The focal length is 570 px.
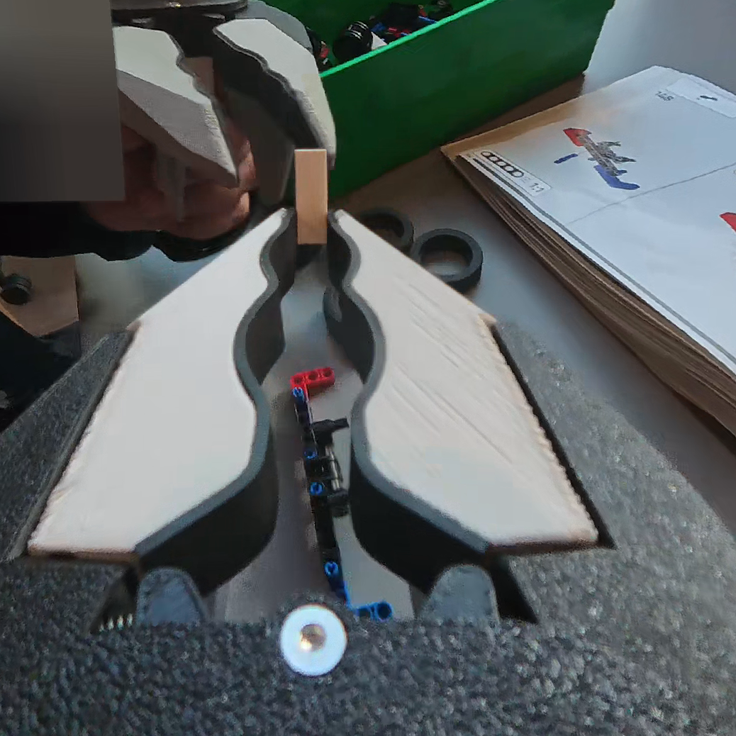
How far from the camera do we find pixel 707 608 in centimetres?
6.7

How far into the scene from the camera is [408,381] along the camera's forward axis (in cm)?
8.8

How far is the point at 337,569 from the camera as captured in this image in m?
0.251

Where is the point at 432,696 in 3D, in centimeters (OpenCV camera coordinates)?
(0.5, 2.7, 5.4)

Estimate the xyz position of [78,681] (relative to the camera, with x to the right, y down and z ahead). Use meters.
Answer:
(-0.025, 0.026, 0.052)

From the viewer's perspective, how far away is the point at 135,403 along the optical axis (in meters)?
0.080

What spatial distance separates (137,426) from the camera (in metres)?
0.077

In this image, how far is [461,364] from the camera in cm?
9.1

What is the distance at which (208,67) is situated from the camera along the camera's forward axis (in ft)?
0.703

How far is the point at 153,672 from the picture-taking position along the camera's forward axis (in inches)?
2.08

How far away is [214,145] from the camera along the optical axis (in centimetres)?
14.4
